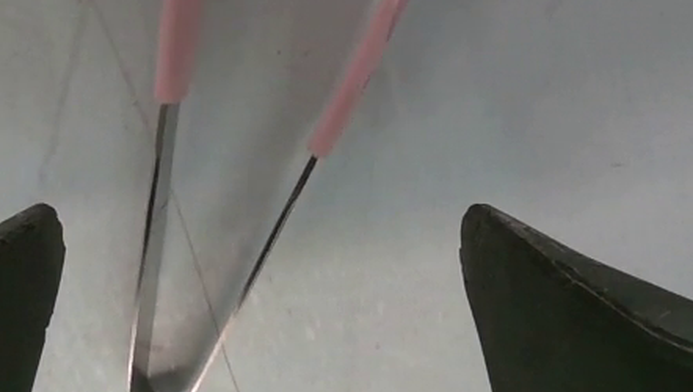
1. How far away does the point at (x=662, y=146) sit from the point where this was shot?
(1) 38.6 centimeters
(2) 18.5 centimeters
2
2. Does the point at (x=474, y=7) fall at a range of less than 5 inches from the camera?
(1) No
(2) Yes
1
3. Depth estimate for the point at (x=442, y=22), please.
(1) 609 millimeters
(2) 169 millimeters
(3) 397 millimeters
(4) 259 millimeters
2
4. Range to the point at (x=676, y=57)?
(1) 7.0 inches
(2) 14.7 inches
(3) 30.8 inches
1
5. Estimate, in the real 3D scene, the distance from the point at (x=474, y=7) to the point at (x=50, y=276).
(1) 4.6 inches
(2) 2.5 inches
1
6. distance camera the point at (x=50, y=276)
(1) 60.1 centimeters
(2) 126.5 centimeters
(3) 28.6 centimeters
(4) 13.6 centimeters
4
